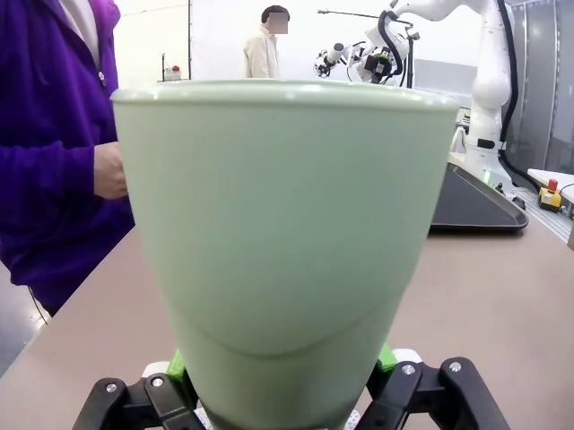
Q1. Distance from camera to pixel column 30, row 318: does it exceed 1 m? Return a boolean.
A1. True

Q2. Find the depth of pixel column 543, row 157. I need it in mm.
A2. Maybe 2499 mm.

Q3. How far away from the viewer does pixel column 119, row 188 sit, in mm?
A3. The depth is 453 mm.

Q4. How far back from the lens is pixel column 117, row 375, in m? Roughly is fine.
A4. Looks like 0.17 m.

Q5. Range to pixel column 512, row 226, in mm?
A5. 349 mm or so.

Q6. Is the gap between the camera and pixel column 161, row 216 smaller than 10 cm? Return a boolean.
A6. True

